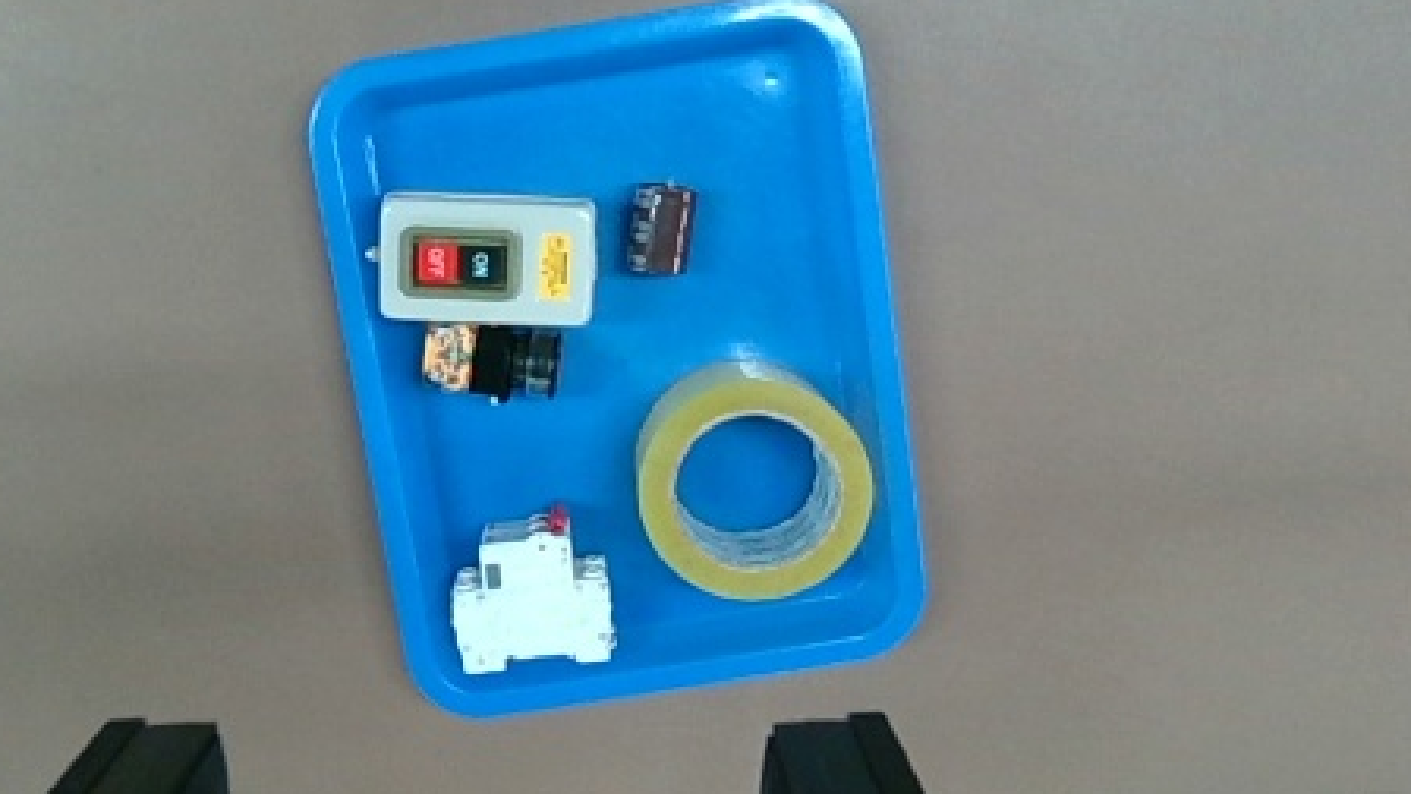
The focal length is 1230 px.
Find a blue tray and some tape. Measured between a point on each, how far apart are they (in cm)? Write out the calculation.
Blue tray: at (735, 102), depth: about 60.0 cm
Tape: at (798, 552), depth: about 59.6 cm
Offset across the image: about 22.3 cm
Depth offset = 60.0 - 59.6 = 0.4 cm
Total distance = sqrt(offset across the image^2 + depth offset^2) = sqrt(22.3^2 + 0.4^2) = 22.3 cm
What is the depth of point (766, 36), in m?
0.582
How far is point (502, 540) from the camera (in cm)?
60.2
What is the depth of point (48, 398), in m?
0.623
